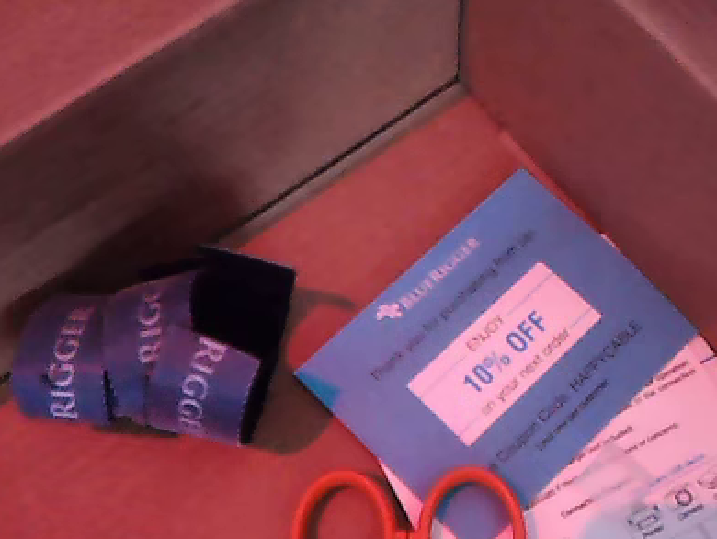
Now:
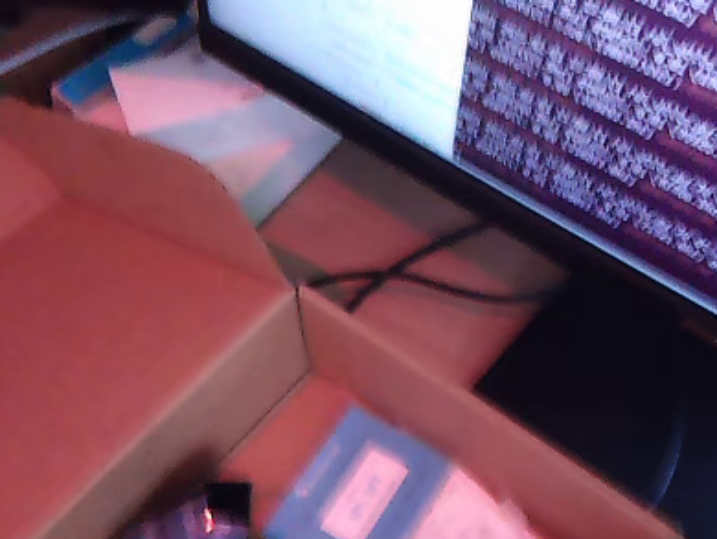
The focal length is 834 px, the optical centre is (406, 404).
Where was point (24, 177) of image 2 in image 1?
out of view
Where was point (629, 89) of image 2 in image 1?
out of view
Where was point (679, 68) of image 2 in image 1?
out of view
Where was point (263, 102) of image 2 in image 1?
out of view
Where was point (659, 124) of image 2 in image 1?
out of view
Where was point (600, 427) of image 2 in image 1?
out of view
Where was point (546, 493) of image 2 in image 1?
out of view
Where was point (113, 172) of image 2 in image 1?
out of view
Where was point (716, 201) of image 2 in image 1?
out of view
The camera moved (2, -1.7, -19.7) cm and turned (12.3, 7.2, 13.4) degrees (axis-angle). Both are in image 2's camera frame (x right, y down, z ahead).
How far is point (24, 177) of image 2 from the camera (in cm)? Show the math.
Same point in image 1: out of view, so can't triangulate
Depth ≈ 49.3 cm
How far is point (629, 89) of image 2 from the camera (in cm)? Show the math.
Same point in image 1: out of view, so can't triangulate
Depth ≈ 26.8 cm
